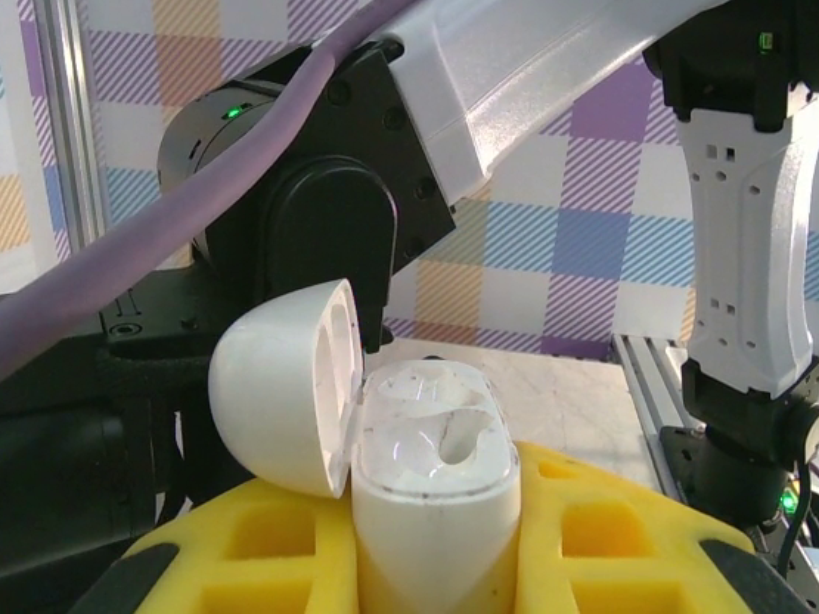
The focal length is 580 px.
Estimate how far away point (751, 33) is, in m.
0.261
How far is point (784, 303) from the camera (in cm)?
35.3
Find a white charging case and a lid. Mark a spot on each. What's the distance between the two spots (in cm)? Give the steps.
White charging case: pixel (418, 436), depth ≈ 7.5 cm
Lid: pixel (287, 366), depth ≈ 7.4 cm
Offset in the image plane ≈ 1.9 cm
Depth offset = 7.5 - 7.4 = 0.1 cm
Total distance = sqrt(offset in the image plane^2 + depth offset^2) = sqrt(1.9^2 + 0.1^2) = 1.9 cm
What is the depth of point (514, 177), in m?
0.722
